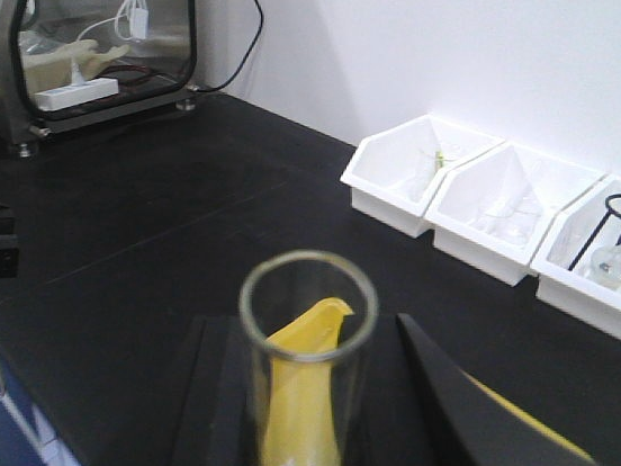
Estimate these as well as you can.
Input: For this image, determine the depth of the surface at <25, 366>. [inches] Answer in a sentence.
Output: Its depth is about 24 inches.
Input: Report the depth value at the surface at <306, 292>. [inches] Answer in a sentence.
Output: That's 4 inches.
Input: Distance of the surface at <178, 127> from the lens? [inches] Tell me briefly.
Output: Approximately 47 inches.
